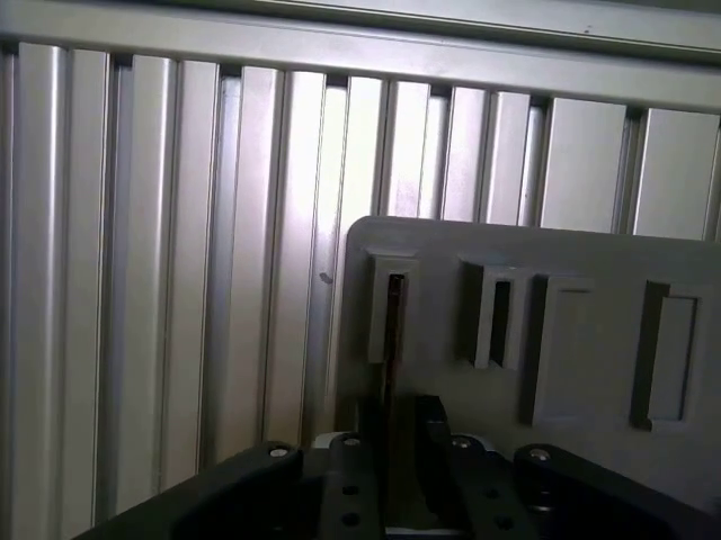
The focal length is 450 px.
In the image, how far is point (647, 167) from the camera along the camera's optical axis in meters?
0.177

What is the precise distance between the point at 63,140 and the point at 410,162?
0.130 m

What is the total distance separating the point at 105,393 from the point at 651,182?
232 mm

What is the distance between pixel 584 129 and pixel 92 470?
0.770ft

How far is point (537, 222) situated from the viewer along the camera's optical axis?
0.577ft

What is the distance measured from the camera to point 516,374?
0.173 m

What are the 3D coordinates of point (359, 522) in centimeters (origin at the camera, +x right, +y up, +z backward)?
(0.0, -4.5, -8.1)

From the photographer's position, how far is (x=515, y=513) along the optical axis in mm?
81

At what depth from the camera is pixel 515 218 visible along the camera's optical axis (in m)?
0.174

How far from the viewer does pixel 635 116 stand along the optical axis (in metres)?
0.177

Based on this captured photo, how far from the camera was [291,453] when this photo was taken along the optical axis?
105 mm

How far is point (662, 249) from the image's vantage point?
0.173 metres

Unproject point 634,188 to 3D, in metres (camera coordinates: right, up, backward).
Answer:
(0.111, 0.035, -0.178)

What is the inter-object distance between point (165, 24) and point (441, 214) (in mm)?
124

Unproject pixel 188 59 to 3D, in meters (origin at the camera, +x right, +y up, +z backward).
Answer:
(-0.064, 0.081, -0.165)

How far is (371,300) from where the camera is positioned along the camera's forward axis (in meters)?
0.155

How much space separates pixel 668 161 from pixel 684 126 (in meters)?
0.015

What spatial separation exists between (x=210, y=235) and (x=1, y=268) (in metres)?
0.079
